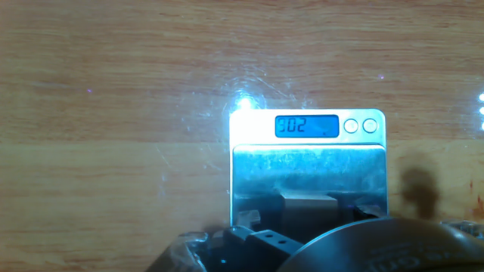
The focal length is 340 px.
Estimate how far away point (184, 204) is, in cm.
24.2
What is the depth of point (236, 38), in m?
0.25
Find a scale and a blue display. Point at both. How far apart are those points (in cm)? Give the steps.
Scale: pixel (308, 153), depth ≈ 22.9 cm
Blue display: pixel (295, 125), depth ≈ 23.4 cm
Difference in the image plane ≈ 2.1 cm
Depth difference = 23.4 − 22.9 = 0.5 cm
Straight-line distance = √(difference in the image plane² + depth difference²) = √(2.1² + 0.5²) = 2.2 cm
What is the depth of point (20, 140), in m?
0.25
